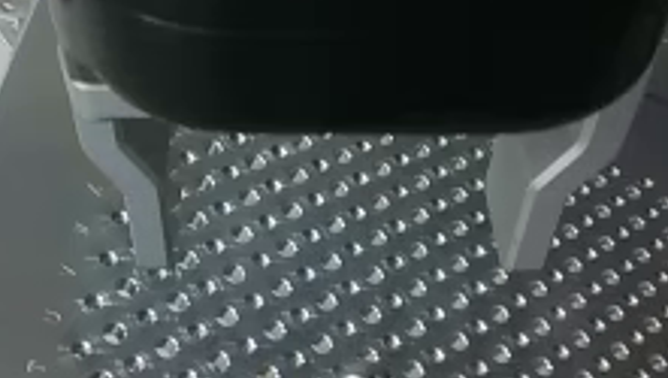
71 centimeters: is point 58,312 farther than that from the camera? No
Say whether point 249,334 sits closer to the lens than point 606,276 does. Yes
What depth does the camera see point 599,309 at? 43.3 centimeters
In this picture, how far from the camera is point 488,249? 42.7 centimeters
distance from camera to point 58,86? 38.7 centimeters
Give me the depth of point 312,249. 39.0 centimeters
